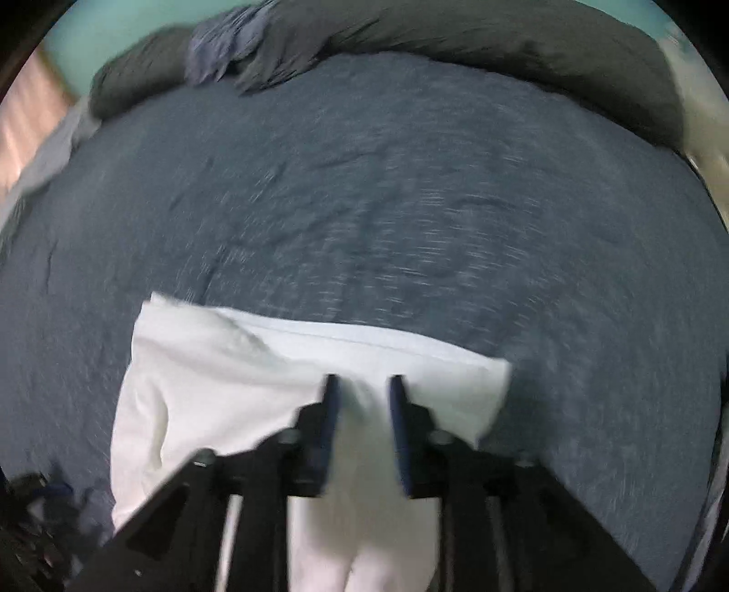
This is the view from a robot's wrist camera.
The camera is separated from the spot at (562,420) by 139 millimeters.
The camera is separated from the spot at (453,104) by 284 millimeters.
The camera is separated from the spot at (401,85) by 314 millimeters.
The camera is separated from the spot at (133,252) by 219 millimeters.
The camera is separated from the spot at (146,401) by 140 millimeters.
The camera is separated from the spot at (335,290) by 181 millimeters.
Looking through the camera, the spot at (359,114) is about 280 millimeters away.
